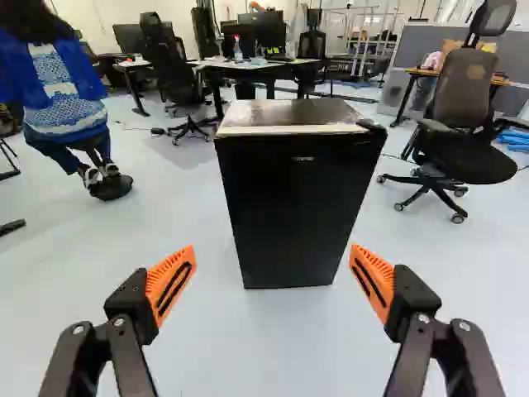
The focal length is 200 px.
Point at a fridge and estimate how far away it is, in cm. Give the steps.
Pixel: (297, 207)
Edge pixels: (225, 194), (365, 192)
Size in the image = √((365 − 225)² + (194 − 192)²) = 140 px
Actual size ≈ 45.2 cm
Depth = focal length × actual size / size in the image = 200 × 45.2 / 140 = 64.6 cm
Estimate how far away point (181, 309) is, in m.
0.937
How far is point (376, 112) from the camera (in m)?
3.346
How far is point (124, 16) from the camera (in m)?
4.059
